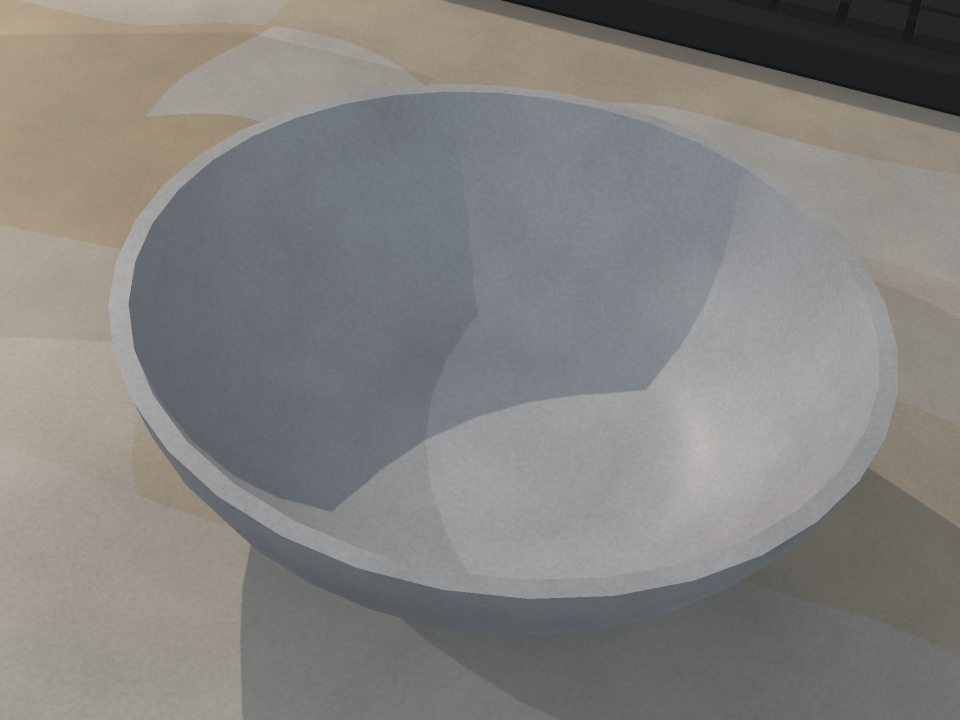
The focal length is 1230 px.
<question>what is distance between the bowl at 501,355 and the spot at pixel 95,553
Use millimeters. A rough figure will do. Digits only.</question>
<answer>86</answer>
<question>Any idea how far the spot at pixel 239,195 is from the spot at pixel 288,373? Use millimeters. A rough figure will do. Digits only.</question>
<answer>34</answer>
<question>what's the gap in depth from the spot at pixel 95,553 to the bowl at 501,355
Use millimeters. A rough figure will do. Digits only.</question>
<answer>39</answer>
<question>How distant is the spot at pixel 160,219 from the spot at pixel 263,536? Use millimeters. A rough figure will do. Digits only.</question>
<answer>69</answer>
